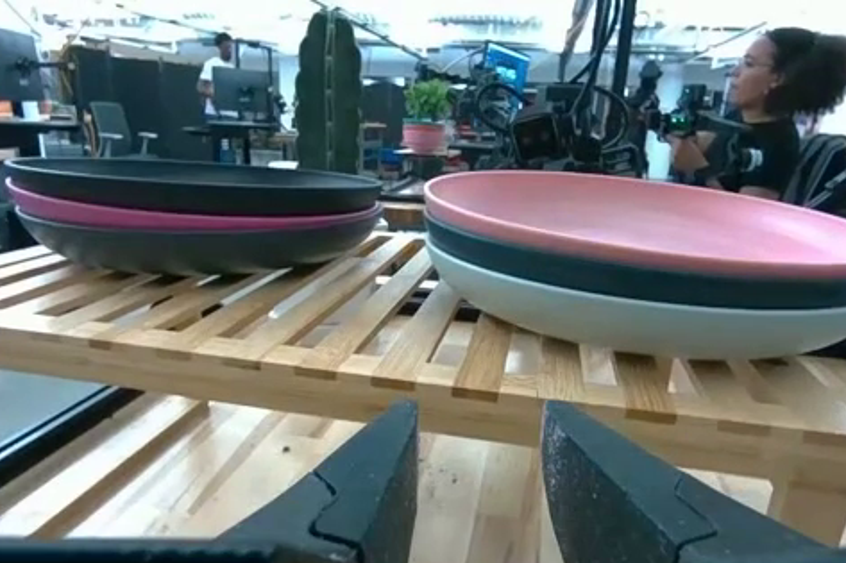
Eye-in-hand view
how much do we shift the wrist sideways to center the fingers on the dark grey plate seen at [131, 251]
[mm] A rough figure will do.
Left by 130 millimetres

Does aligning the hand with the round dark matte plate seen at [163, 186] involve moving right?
No

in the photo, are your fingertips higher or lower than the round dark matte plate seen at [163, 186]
Lower

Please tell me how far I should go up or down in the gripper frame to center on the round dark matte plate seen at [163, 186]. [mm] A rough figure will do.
Up by 31 millimetres

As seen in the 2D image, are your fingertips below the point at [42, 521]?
No

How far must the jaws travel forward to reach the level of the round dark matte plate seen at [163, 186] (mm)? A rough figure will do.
128 millimetres

